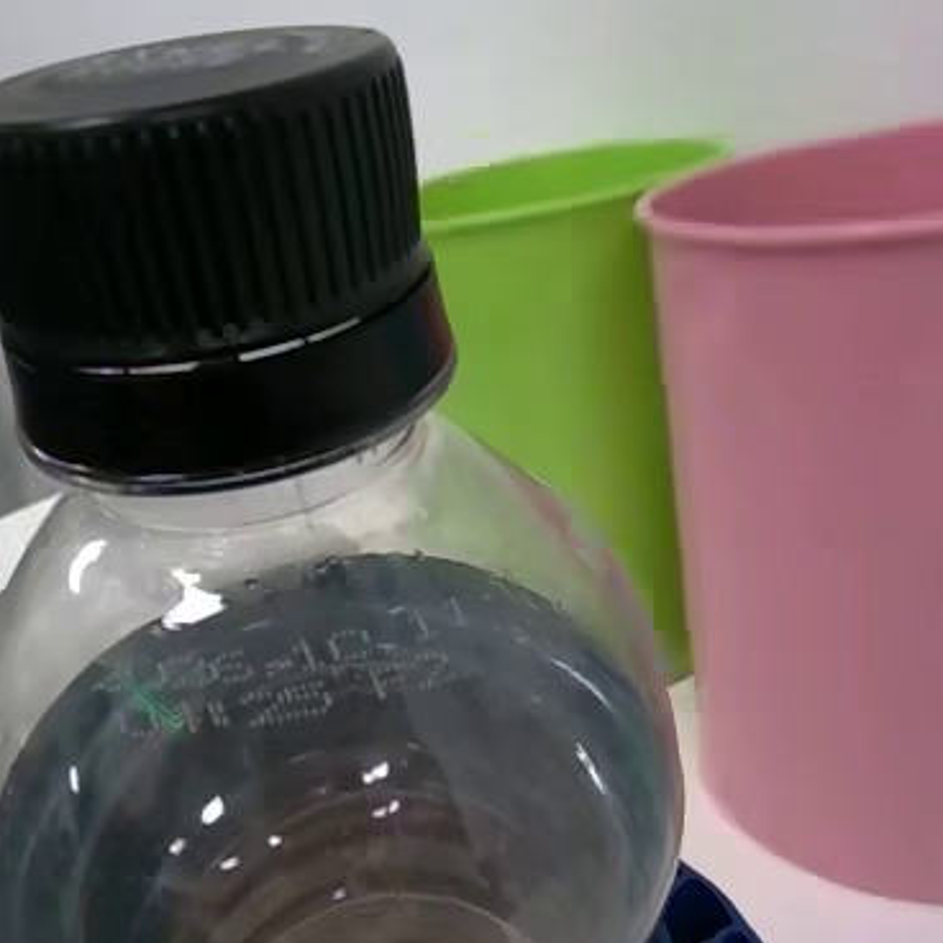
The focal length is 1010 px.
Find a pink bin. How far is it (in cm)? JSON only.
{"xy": [821, 352], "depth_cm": 26.1}
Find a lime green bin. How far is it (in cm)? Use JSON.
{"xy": [547, 295], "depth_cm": 37.3}
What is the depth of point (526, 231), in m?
0.361
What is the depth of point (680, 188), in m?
0.344
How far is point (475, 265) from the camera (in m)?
0.374
